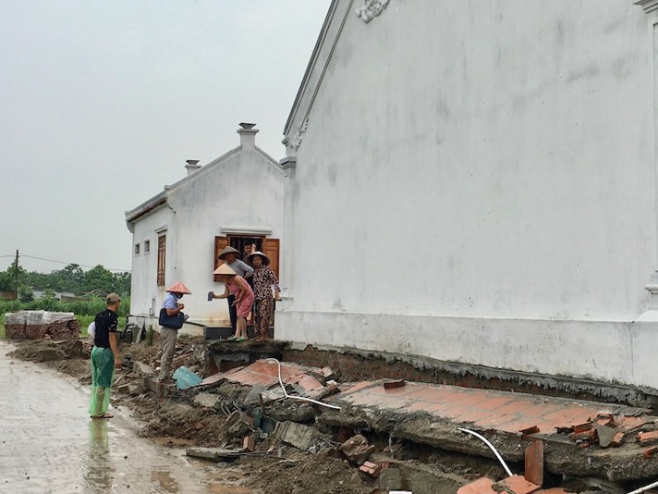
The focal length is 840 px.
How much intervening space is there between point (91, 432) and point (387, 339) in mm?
4858

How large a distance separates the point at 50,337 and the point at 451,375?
27.6m

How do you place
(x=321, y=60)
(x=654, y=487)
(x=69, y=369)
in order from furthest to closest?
(x=69, y=369) > (x=321, y=60) > (x=654, y=487)

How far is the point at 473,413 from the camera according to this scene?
7.81 meters

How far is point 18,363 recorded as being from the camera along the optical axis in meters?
26.0

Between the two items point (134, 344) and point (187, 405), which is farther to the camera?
point (134, 344)

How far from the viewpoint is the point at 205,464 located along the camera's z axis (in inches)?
416

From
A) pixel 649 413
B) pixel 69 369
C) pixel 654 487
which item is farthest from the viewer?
pixel 69 369

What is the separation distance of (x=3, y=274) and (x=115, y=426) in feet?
209

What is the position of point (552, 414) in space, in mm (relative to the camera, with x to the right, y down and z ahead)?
(1890, 1419, 7098)

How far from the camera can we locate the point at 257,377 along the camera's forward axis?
13.3m

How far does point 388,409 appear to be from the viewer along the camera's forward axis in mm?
8930

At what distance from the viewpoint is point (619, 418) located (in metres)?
6.40

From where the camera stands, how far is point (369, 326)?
38.5 feet

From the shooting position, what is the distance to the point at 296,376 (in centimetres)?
1271

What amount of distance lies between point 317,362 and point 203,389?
2.21 meters

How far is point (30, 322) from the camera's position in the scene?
34.4 metres

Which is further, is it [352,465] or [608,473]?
[352,465]

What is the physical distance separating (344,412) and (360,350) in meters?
2.35

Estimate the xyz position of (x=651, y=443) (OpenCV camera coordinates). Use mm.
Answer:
(2221, 1354, 5765)

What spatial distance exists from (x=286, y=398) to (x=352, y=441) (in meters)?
2.34

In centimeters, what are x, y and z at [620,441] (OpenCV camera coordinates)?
(205, 137, 589)

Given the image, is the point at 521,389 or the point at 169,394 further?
the point at 169,394
